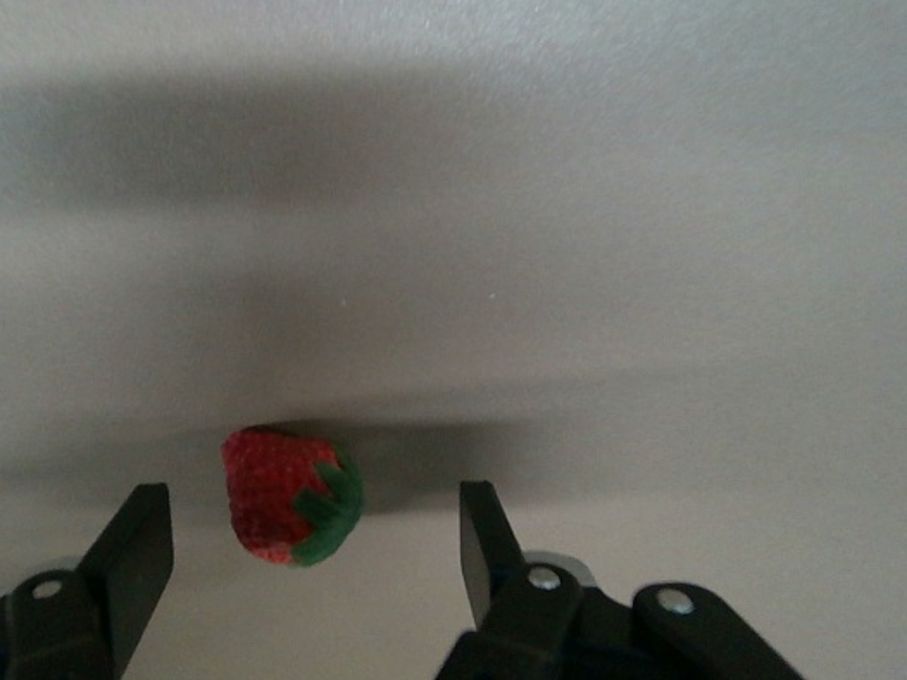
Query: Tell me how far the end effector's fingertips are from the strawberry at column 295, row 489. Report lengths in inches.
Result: 0.3 inches
